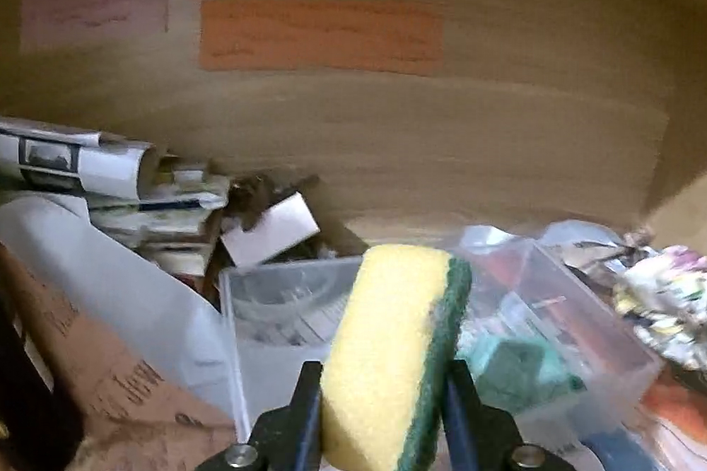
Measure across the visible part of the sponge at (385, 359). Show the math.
True span ≈ 2.9 cm
Edges: (331, 348), (445, 372)
Apparent span = sqrt((445 - 331)^2 + (372 - 348)^2) = 116 px
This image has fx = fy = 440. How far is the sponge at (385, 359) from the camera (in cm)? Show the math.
Depth = focal length * true span / apparent span = 440 * 2.9 / 116 = 11.0 cm
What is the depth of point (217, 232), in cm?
31.1
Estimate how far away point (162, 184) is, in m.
0.28
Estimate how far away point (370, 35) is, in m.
0.33
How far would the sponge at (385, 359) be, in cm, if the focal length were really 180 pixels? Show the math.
Depth = focal length * true span / apparent span = 180 * 2.9 / 116 = 4.5 cm
